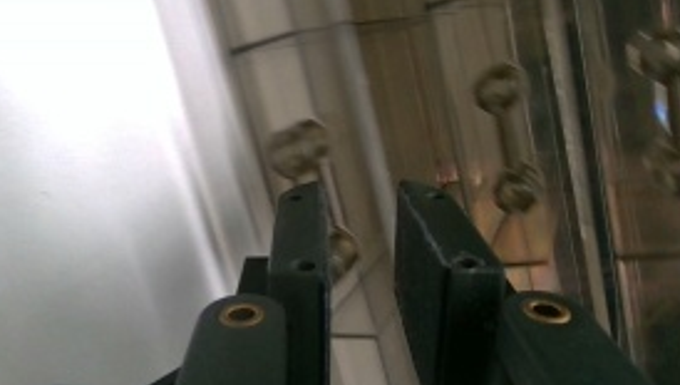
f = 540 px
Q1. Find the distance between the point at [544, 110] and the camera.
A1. 13.1 centimeters or so.

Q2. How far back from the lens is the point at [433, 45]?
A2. Looks like 13.2 centimeters.

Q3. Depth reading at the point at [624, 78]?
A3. The depth is 12.2 centimeters.

